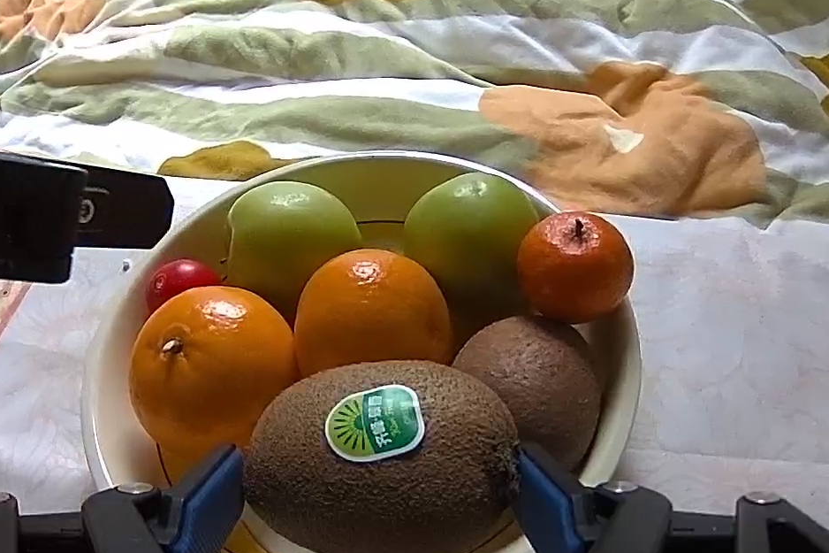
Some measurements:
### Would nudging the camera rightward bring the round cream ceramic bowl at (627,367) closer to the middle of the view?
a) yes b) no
a

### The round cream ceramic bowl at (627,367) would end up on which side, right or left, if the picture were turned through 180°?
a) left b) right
a

